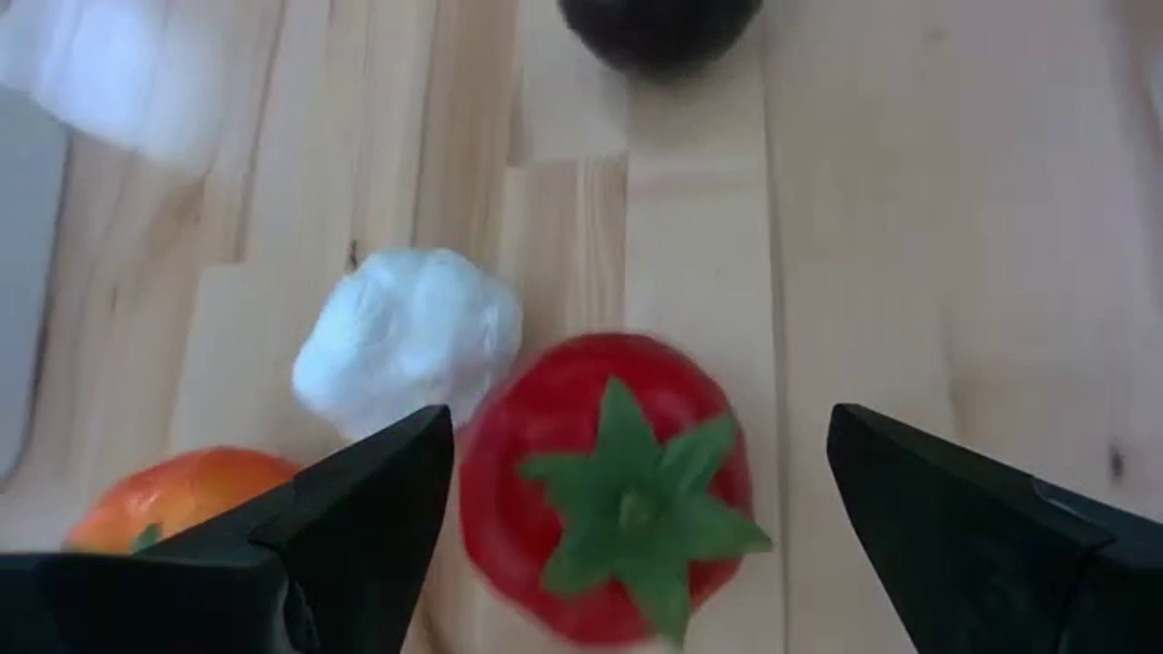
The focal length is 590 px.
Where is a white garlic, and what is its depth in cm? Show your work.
Pixel: (404, 342)
Edges: (348, 437), (468, 260)
Apparent size = √((468 - 348)² + (437 - 260)²) = 214 px
Physical size ≈ 5.7 cm
Distance = focal length × physical size / apparent size = 590 × 5.7 / 214 = 15.7 cm
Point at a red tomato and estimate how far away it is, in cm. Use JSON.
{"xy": [609, 489], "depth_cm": 10.7}
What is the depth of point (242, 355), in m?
0.219
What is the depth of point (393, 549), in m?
0.082
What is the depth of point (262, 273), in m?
0.225
